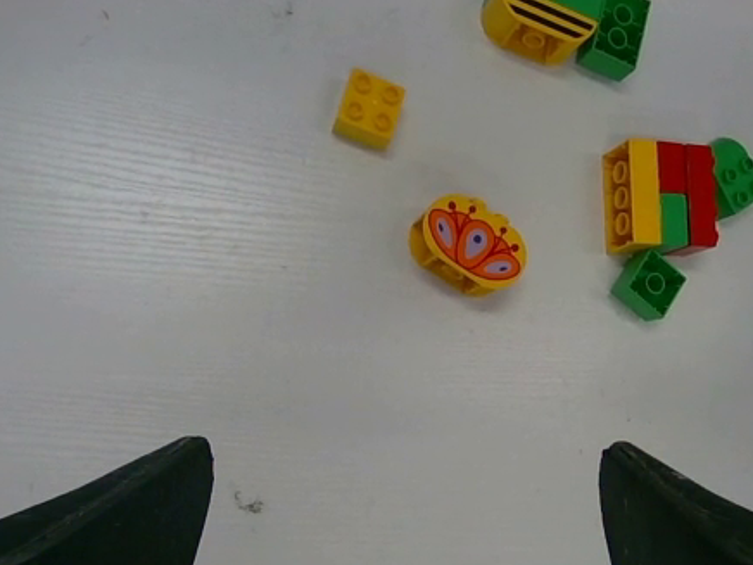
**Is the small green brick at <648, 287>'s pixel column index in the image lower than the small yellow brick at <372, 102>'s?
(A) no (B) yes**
A

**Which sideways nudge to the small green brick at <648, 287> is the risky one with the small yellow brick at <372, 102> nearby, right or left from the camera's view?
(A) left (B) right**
A

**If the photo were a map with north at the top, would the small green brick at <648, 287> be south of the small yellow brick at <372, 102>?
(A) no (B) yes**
B

